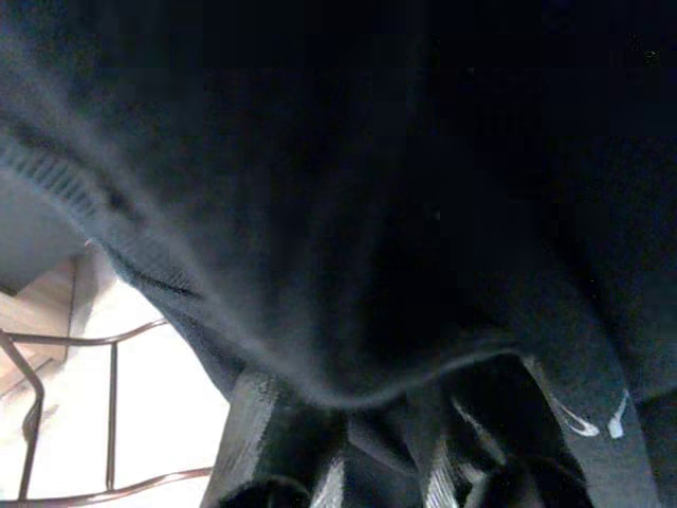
How much more depth does the surface at <614, 420> have than the surface at <452, 427> in cm? Reply in plain English.
Roughly 2.2 centimeters farther from the camera.

Range to the surface at <270, 389> in cm? Reply in plain English.
Its depth is about 6.7 centimeters.

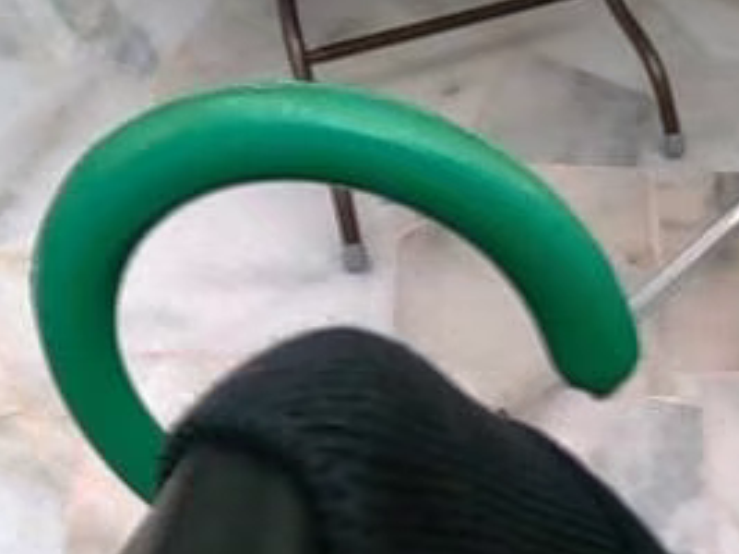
Range to the surface at <377, 242> in cm? Reply in plain English.
Its depth is about 118.4 centimeters.

